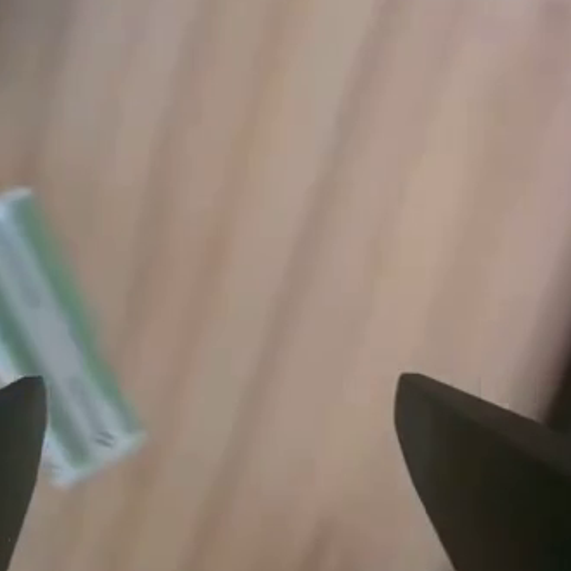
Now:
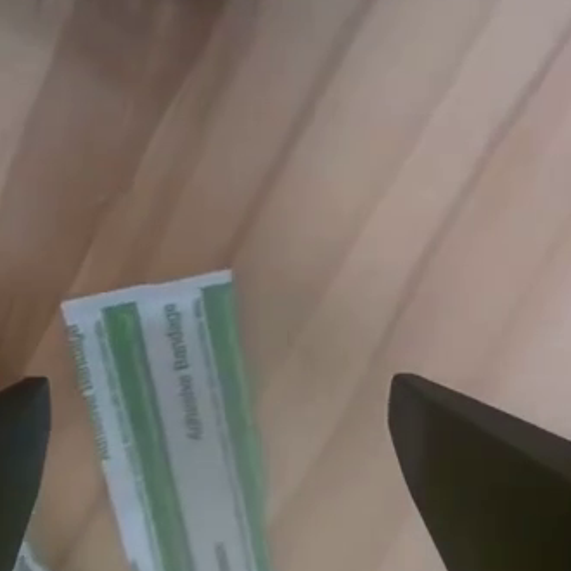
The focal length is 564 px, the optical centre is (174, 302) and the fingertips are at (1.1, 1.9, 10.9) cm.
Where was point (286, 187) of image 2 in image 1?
[52, 122]
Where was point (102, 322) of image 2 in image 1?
out of view
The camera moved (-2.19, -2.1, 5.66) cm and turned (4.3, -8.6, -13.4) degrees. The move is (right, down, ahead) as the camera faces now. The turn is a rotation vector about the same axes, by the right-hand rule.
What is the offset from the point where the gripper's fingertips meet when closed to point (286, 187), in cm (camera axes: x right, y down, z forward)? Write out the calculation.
Same point in image 1: (52, 122)
Lens distortion: small
Without the rotation = (52, 122) rotated by (-4.3, 8.6, 13.4) degrees = (178, 157)
Disparity in x = 178 - 286 = -108 px
Pixels from centre = 178 - 174 = 4 px
Depth = (focal length · move right - pixels from centre · move ahead) / disparity = (564 · (-2.19) - 4 · 5.66) / (-108) = (-1235.16 - 22.64) / (-108) = -1257.8 / (-108) = 11.6 cm
Right of the camera = (x - centre x) · depth / focal length = (286 - 174) · 11.6 / 564 = 2.3 cm
Down from the camera = (y - centre y) · depth / focal length = (187 - 302) · 11.6 / 564 = -2.4 cm
Offset = (right, down, depth) - fingertips = (2.3, -2.4, 11.6) - (1.1, 1.9, 10.9) = (1.2, -4.3, 0.7) cm
Between the fingers? no
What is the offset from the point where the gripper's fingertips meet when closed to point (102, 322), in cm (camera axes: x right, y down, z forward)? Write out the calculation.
Same point in image 1: out of view, so can't triangulate
Depth ≈ 11.3 cm
Right of the camera = (x - centre x) · depth / focal length = (102 - 174) · 11.3 / 564 = -1.4 cm
Down from the camera = (y - centre y) · depth / focal length = (322 - 302) · 11.3 / 564 = 0.4 cm
Offset = (right, down, depth) - fingertips = (-1.4, 0.4, 11.3) - (1.1, 1.9, 10.9) = (-2.5, -1.5, 0.4) cm
Between the fingers? maybe
